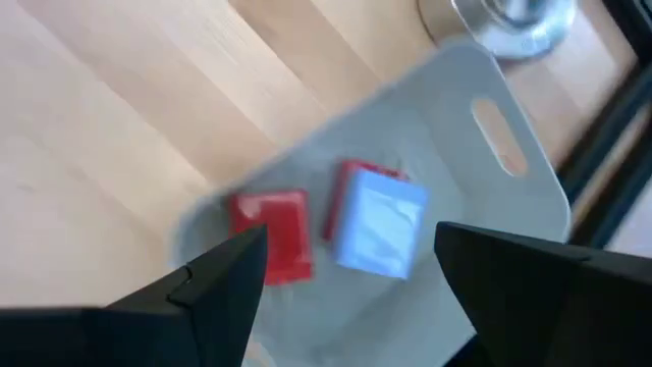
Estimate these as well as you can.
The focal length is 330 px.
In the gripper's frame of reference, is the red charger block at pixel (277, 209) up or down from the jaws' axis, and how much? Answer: Down 28 mm.
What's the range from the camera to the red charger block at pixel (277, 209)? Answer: Approximately 194 mm.
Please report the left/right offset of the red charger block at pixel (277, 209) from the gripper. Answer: Left 38 mm.
